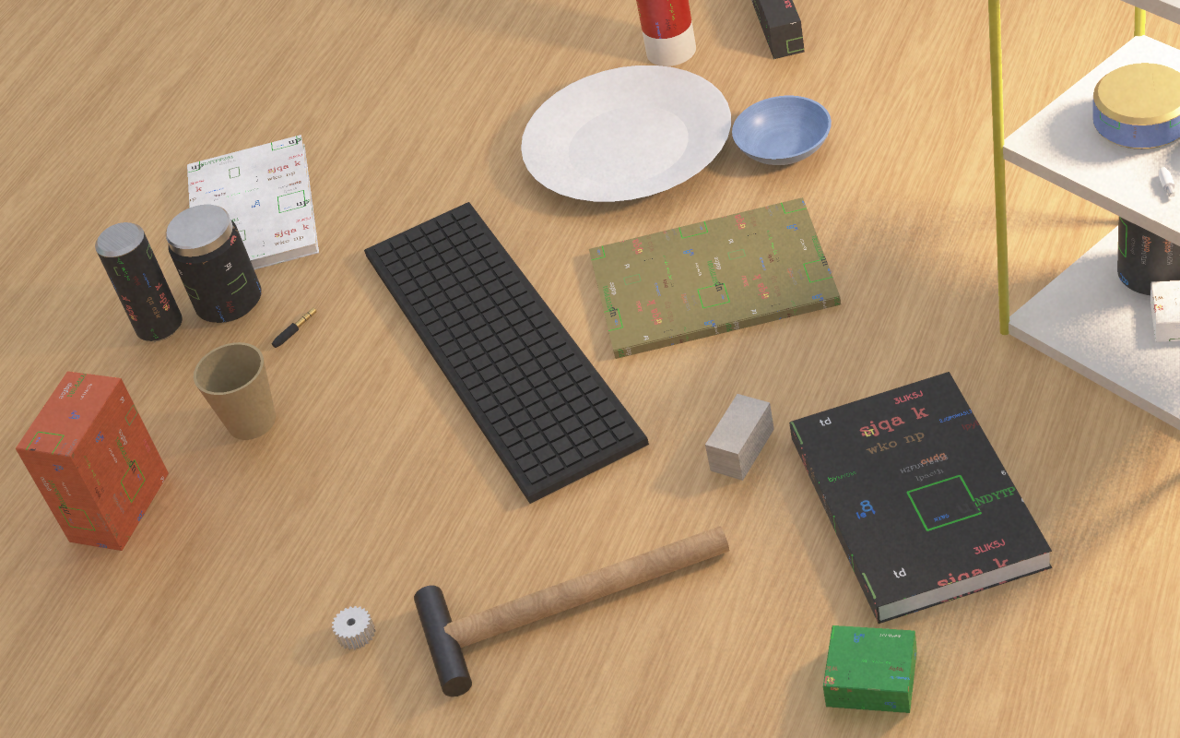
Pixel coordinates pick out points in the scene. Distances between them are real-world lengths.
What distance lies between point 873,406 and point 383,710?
0.536 meters

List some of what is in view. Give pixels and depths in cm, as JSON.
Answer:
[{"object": "box", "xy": [93, 460], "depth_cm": 183.4}, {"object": "book", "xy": [918, 497], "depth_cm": 173.7}]

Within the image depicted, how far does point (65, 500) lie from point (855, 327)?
2.600 ft

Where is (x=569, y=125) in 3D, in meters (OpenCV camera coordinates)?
(-0.024, -0.280, 2.230)

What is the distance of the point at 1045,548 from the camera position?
5.491ft

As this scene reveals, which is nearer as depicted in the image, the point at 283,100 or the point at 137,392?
the point at 137,392

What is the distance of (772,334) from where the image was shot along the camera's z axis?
1.948m

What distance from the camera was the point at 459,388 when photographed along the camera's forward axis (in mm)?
1952

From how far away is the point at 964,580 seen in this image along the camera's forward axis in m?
1.672

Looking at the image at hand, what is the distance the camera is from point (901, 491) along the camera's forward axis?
1.746 m

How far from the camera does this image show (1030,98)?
6.999ft

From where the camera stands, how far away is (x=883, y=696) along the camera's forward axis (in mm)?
1600

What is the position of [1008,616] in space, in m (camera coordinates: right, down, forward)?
(0.359, 0.213, 1.661)

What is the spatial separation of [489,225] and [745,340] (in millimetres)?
356

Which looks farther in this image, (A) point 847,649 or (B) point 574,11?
(B) point 574,11

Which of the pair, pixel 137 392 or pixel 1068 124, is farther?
pixel 137 392

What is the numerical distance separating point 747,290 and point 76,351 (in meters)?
0.739

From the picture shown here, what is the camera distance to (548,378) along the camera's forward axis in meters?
1.940
